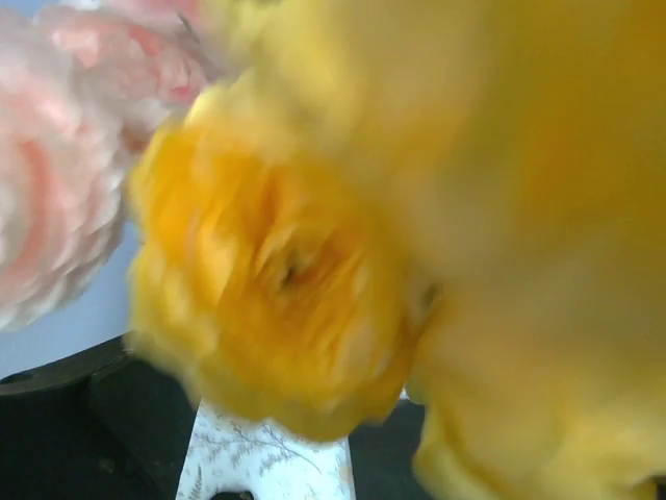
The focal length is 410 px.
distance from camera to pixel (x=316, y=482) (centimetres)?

It's roughly 40.1 cm from the lens.

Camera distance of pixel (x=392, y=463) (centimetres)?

Roughly 41.1 cm.

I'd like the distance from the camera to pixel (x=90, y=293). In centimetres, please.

About 43.6 cm from the camera.

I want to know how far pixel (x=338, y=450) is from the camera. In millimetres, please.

Depth: 421 mm.

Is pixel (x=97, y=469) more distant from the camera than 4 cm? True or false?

true

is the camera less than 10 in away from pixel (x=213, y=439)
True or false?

false

